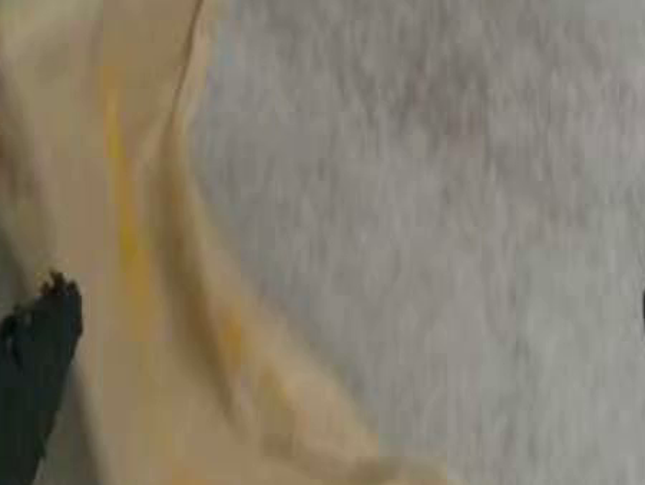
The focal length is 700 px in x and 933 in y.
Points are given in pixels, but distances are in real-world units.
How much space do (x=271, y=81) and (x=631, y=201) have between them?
21.5cm

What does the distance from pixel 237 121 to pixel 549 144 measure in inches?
6.95

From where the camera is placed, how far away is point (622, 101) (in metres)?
0.41

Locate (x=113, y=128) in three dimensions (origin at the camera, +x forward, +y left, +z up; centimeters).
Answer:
(17.7, 5.3, 2.2)

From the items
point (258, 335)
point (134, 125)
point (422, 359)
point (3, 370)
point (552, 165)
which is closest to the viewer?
point (3, 370)

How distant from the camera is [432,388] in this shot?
275mm

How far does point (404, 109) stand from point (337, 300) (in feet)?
0.28

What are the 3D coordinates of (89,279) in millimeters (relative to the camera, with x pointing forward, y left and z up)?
(160, 54, -6)

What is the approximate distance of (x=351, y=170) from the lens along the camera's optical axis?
0.959 feet

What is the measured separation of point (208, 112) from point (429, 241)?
10.3 cm

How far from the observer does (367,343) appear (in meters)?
0.27

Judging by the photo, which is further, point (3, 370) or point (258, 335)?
point (258, 335)

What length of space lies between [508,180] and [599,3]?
144mm

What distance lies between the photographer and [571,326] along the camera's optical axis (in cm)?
32.9

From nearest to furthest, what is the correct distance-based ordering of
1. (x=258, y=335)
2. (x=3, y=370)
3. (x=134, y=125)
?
(x=3, y=370), (x=134, y=125), (x=258, y=335)

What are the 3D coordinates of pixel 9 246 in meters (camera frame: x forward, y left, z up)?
(0.212, 0.096, -0.001)

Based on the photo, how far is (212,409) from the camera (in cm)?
17.9

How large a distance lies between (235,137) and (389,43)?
9.6cm

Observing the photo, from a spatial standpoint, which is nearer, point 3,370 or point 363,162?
point 3,370

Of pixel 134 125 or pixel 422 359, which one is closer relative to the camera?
pixel 134 125

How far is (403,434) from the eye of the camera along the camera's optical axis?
26.1cm

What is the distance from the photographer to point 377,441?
25.4 cm

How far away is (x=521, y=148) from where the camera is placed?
0.35 m
